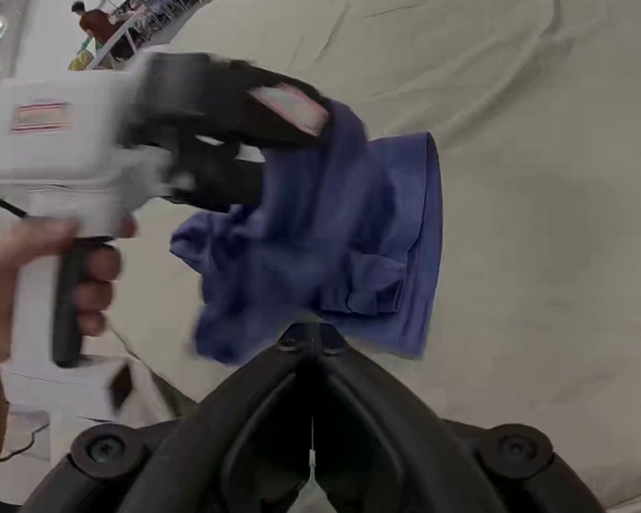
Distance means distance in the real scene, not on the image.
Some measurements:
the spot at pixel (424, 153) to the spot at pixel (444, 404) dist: 21.4 centimeters.
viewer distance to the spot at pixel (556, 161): 20.2 centimeters.
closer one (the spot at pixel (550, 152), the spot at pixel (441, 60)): The spot at pixel (550, 152).
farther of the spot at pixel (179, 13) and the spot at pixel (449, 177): The spot at pixel (179, 13).
